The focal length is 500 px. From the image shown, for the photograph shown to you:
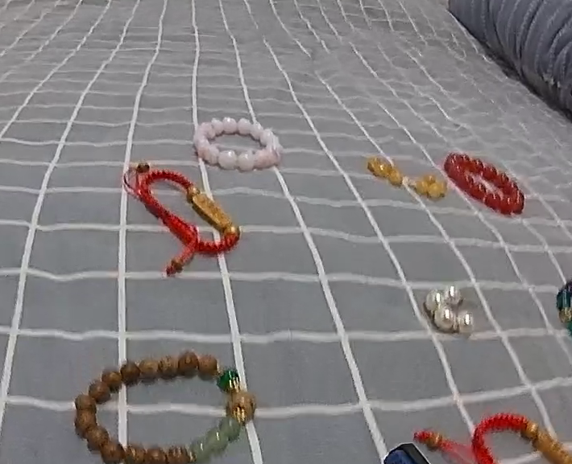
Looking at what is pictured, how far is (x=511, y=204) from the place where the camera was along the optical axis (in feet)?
1.24

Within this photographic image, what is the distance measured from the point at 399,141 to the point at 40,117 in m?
0.31

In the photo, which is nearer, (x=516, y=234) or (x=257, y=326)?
(x=257, y=326)

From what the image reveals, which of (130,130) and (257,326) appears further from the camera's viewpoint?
(130,130)

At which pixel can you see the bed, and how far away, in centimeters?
(265, 34), 72.0 centimeters

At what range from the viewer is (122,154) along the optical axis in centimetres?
32.5

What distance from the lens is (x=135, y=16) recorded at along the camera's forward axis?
720 millimetres

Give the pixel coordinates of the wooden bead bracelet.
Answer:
[164, 410]

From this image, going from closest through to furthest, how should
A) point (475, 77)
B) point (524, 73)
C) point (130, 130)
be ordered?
point (130, 130) → point (475, 77) → point (524, 73)

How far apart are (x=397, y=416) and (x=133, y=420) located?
0.11m

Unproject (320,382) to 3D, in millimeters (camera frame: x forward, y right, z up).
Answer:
(201, 15, -62)

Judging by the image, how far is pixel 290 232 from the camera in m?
0.28

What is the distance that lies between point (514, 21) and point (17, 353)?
998 mm

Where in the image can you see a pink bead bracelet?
[237, 145]

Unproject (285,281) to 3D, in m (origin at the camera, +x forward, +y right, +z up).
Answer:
(0.245, 0.000, -0.024)

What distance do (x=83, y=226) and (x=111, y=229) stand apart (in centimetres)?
1.6

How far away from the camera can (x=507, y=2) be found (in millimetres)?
854

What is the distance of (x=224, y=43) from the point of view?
64.7 cm

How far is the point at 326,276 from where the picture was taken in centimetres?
25.5

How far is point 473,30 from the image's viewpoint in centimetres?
100.9
